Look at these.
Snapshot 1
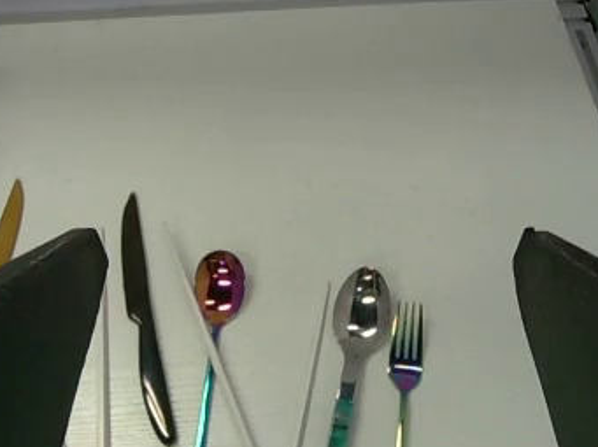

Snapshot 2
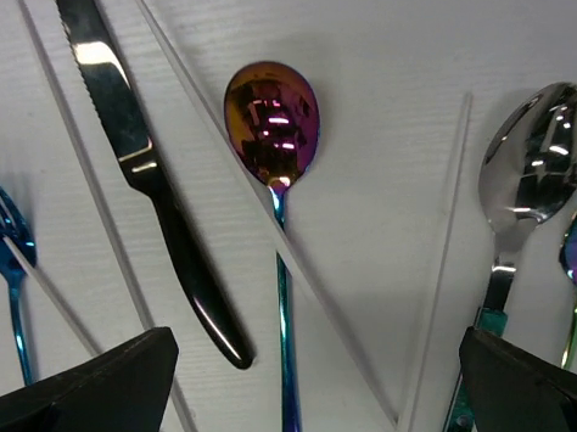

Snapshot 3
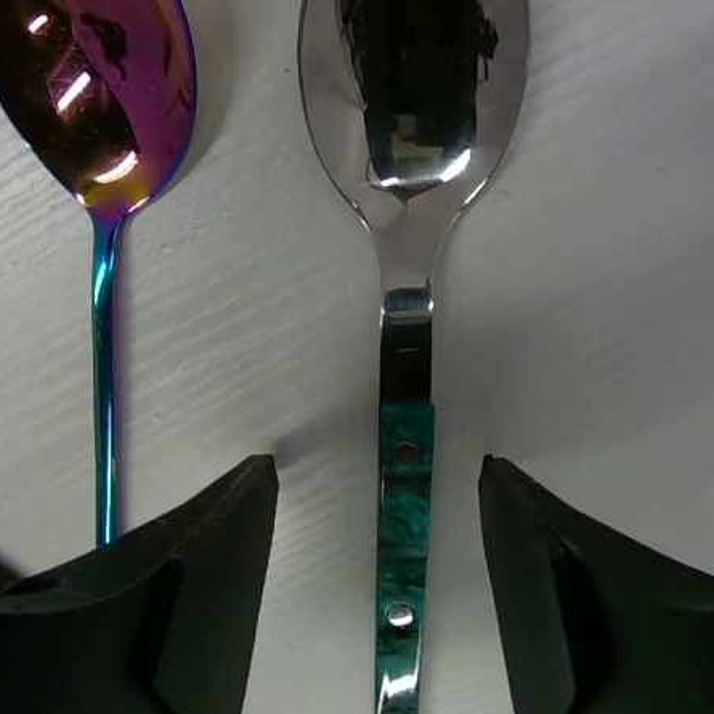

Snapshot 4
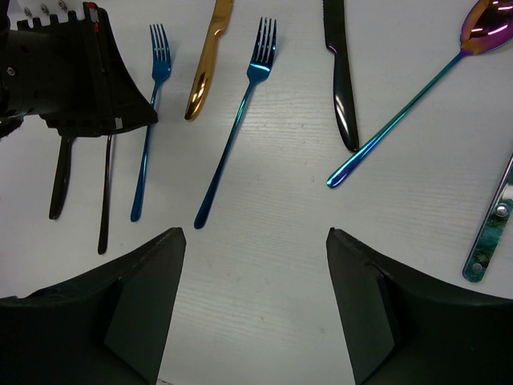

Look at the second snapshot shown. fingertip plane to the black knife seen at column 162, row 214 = 80 mm
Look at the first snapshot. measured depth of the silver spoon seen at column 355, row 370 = 486 mm
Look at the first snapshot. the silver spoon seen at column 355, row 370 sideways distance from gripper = 35 mm right
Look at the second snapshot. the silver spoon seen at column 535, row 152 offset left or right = 83 mm right
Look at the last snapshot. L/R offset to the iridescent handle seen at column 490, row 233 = 176 mm right
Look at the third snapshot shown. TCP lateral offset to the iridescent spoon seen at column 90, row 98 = 49 mm left
